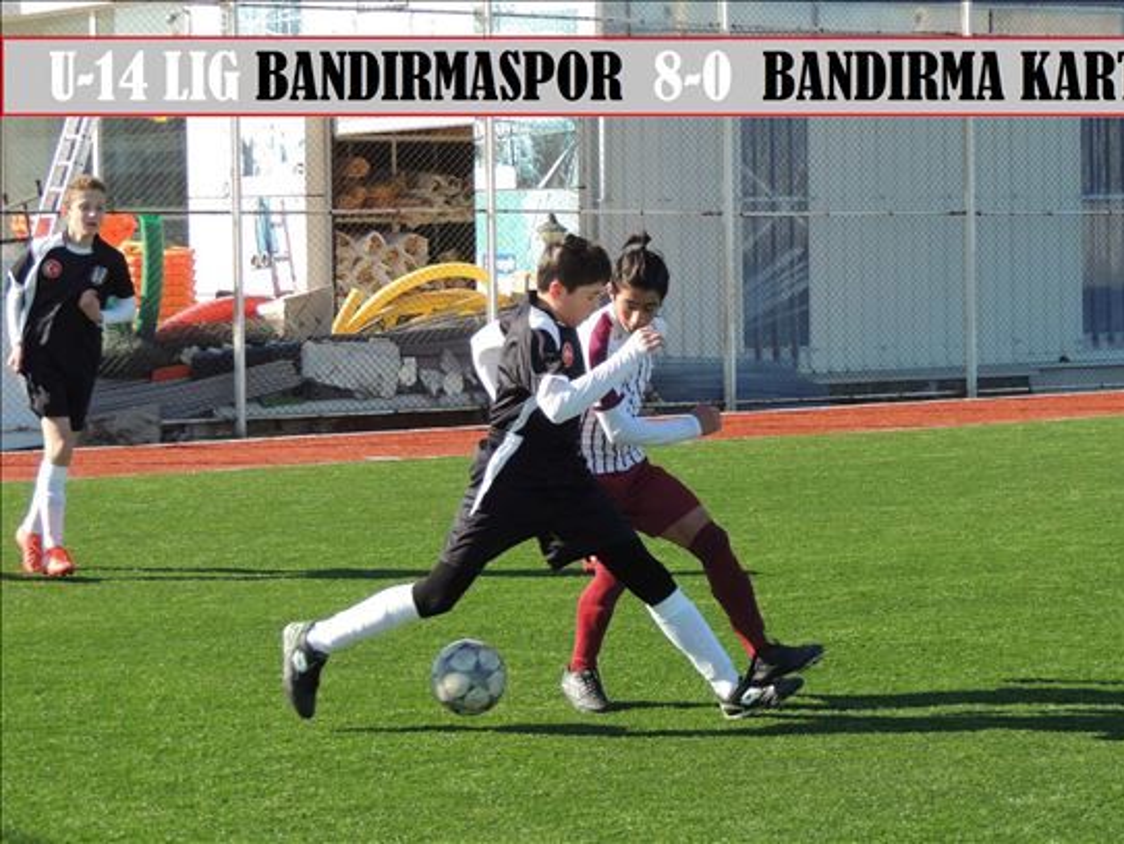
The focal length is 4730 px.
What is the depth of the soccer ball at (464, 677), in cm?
1679.7
